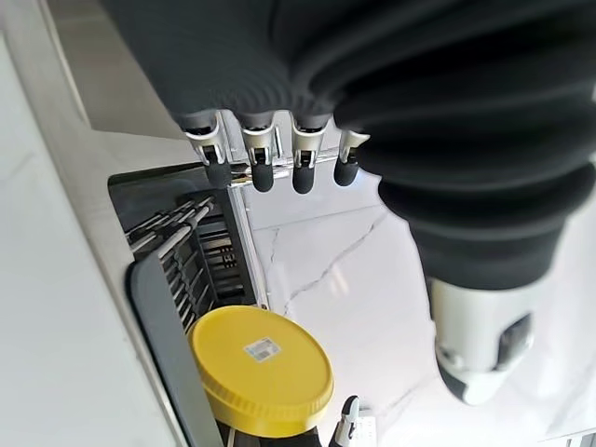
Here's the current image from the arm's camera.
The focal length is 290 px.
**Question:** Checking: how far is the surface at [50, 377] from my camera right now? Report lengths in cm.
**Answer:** 7.7 cm

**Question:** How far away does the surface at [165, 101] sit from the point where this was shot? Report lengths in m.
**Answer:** 0.077 m

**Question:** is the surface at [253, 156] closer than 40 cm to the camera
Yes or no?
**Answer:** yes

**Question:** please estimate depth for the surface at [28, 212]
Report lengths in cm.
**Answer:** 7.8 cm

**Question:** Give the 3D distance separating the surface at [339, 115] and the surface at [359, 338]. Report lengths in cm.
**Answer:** 77.1 cm

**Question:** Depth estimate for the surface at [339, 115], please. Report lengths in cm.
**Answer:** 6.7 cm

